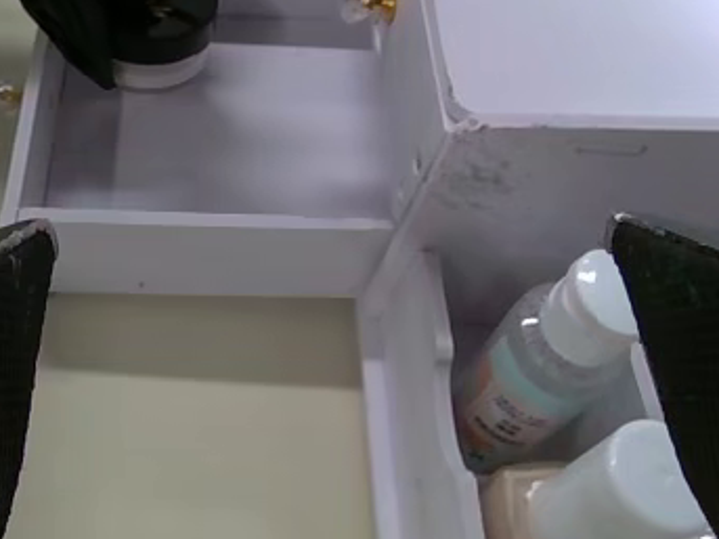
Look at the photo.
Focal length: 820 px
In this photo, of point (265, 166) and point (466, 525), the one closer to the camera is point (466, 525).
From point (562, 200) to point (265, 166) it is 13.3 centimetres.
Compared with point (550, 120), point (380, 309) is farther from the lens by 7.3 centimetres.
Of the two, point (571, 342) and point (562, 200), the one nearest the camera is point (571, 342).
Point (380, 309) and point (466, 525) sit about 8.9 centimetres from each other.
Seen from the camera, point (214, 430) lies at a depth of 28.5 centimetres.
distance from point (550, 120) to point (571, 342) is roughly 5.7 centimetres
